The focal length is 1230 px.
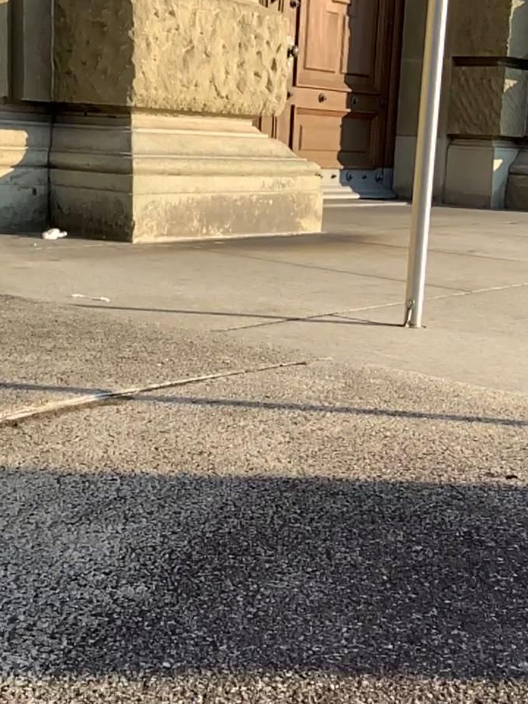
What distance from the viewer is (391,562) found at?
1.18m

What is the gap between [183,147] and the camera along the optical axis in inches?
183

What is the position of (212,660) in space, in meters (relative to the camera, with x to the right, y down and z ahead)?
(-0.04, 0.24, 0.96)

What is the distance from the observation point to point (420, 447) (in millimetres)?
1618

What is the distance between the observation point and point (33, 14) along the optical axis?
4.72 metres

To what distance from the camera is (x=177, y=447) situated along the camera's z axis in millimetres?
1538

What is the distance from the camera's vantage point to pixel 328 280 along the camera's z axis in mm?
3738

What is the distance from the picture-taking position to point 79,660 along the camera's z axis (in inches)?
37.9

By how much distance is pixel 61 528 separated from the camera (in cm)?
123

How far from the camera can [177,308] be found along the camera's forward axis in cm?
278
